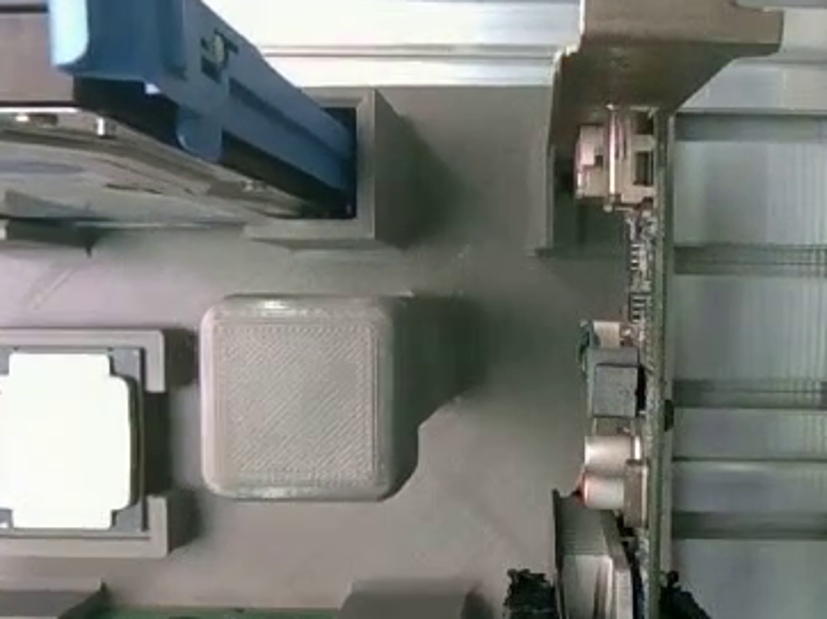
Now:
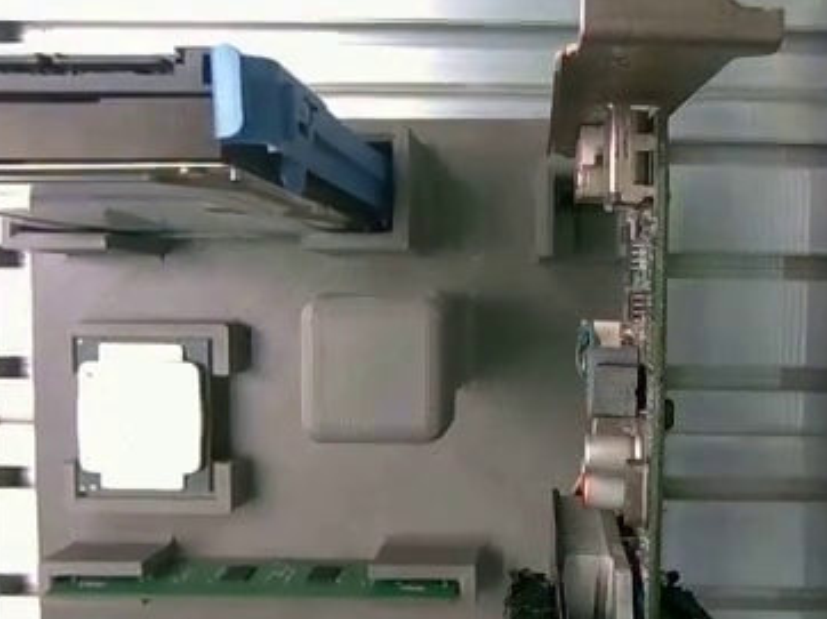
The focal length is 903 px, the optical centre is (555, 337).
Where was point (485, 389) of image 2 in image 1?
[474, 407]
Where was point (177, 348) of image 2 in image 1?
[103, 359]
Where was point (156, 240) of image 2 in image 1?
[74, 230]
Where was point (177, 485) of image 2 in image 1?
[103, 523]
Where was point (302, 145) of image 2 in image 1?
[209, 91]
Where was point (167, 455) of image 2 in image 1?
[91, 486]
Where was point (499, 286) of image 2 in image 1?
[488, 285]
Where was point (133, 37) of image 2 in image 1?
out of view
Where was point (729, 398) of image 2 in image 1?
[762, 418]
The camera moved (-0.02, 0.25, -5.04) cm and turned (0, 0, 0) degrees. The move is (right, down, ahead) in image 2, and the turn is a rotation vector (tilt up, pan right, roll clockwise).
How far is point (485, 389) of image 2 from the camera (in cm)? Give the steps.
In image 1: (474, 407)
Lens distortion: small
With the camera's turn undone = (474, 407) rotated by (0, 0, 0) degrees = (474, 407)
Parallax in y = 407 - 389 = 18 px
Pixels from centre = 407 - 337 = 70 px
Depth = (focal length · move down - pixels from centre · move ahead) / parallax = (903 · 0.25 - 70 · (-5.04)) / 18 = (225.75 - (-352.8)) / 18 = 578.55 / 18 = 32.1 cm
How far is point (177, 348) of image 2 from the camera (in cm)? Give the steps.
In image 1: (103, 359)
Lens distortion: small
With the camera's turn undone = (103, 359) rotated by (0, 0, 0) degrees = (103, 359)
Parallax in x = 103 - 177 = -74 px
Pixels from centre = 103 - 555 = -452 px
Depth = (focal length · move right - pixels from centre · move ahead) / parallax = (903 · (-0.02) - (-452) · (-5.04)) / (-74) = (-18.06 - 2278.08) / (-74) = -2296.14 / (-74) = 31.0 cm
